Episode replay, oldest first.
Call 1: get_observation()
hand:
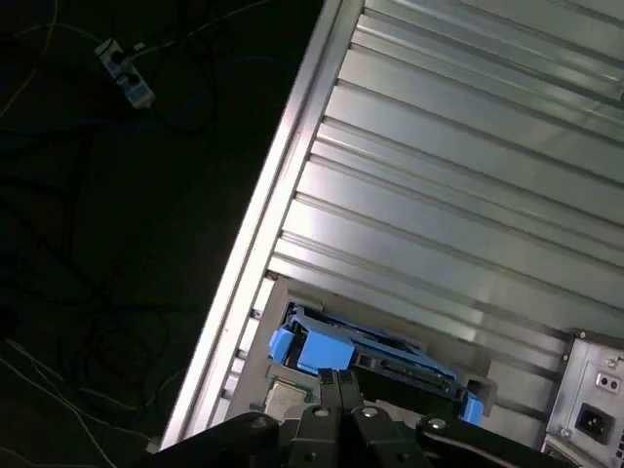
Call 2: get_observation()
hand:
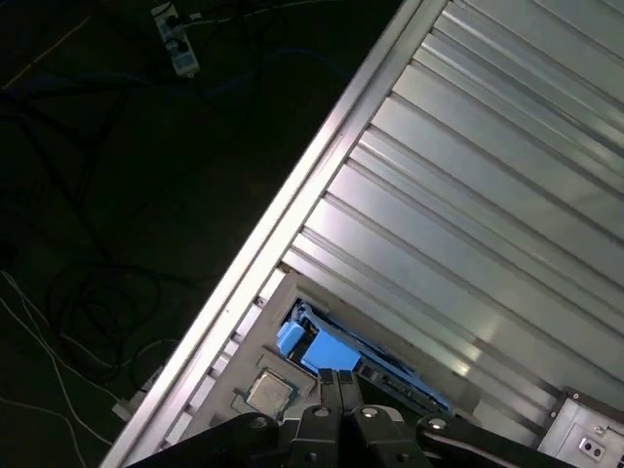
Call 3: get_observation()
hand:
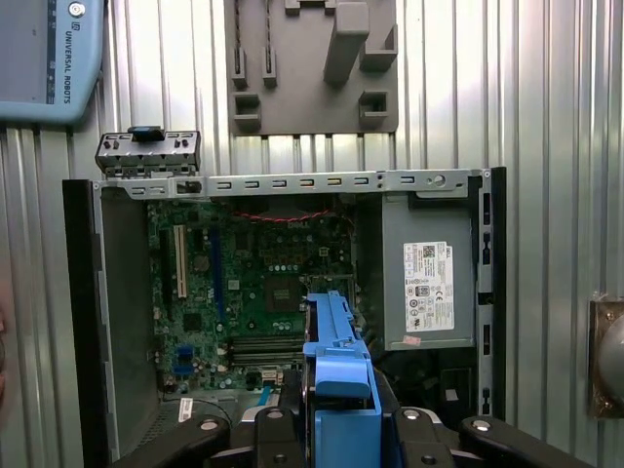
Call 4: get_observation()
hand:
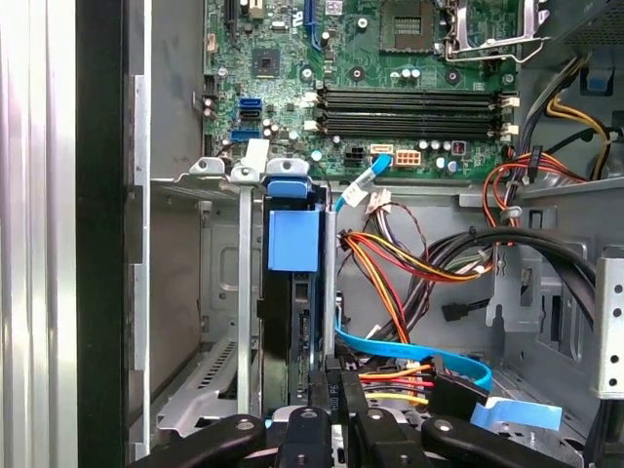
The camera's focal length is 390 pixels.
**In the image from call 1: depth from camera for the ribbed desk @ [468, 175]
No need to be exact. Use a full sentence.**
From the lens, the ribbed desk @ [468, 175] is about 38 cm away.

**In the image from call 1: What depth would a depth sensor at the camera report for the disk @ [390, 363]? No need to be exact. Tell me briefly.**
The disk @ [390, 363] lies at roughly 21 cm from the camera.

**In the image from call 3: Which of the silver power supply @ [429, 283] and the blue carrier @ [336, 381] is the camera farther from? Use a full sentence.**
Depth comparison of the silver power supply @ [429, 283] and the blue carrier @ [336, 381]: the farther is the silver power supply.

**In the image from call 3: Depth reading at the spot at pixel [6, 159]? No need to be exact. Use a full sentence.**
The spot at pixel [6, 159] appears at a camera distance of 47 cm.

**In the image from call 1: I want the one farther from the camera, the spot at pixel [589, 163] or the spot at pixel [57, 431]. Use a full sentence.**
Of the spot at pixel [589, 163] and the spot at pixel [57, 431], the camera is farther from the spot at pixel [57, 431].

